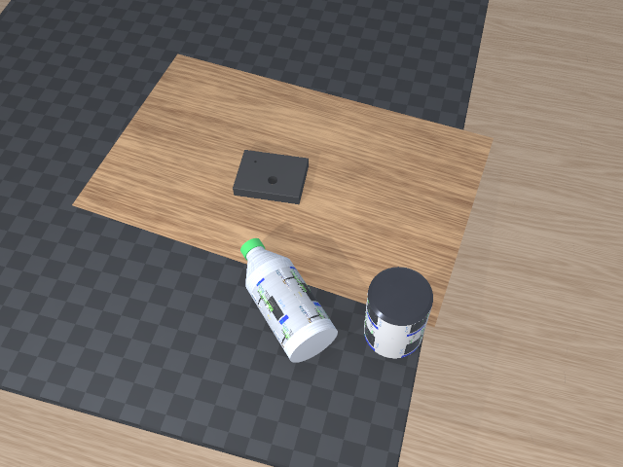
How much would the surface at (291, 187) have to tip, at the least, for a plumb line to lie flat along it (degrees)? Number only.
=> 90
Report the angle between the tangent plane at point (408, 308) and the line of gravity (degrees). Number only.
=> 90
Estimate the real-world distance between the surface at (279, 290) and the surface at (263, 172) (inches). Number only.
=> 8.8
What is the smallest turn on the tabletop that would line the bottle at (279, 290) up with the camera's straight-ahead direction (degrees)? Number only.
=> 28
